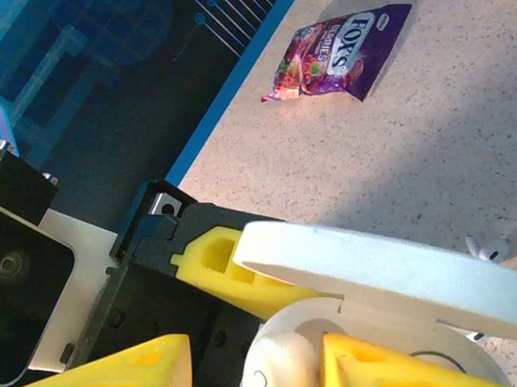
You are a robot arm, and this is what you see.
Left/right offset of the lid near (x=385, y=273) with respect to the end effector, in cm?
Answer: Right 2.1 cm
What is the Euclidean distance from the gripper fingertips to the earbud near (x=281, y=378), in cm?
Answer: 0.7 cm
